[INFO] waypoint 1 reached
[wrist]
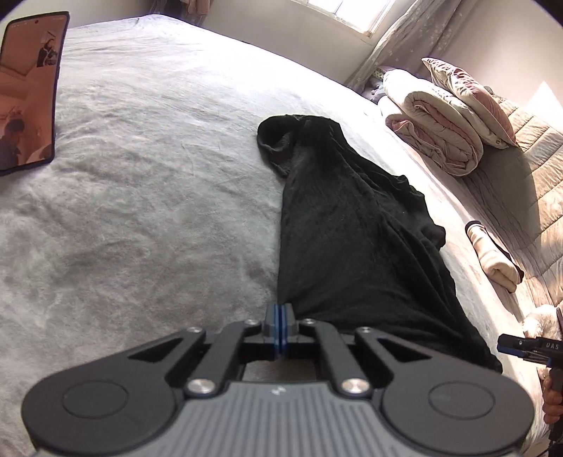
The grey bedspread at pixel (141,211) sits 199 millimeters from the camera.
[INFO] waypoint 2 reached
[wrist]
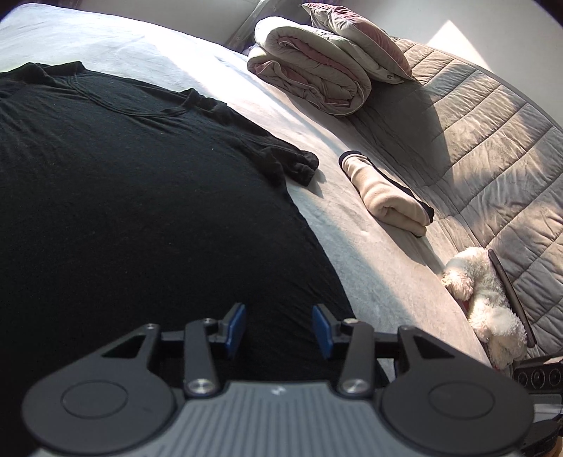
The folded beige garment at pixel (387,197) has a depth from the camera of 417 millimeters.
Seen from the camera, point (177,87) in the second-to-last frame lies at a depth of 388 millimeters.
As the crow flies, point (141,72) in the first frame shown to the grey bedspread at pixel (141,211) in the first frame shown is 400 millimeters.
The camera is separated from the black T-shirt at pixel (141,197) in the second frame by 180 millimeters.
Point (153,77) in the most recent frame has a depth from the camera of 354 millimeters.
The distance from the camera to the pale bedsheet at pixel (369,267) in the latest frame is 312 millimeters.
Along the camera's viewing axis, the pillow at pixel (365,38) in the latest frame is 739 millimeters out.
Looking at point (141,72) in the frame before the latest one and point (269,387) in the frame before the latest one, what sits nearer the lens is point (269,387) in the frame before the latest one.
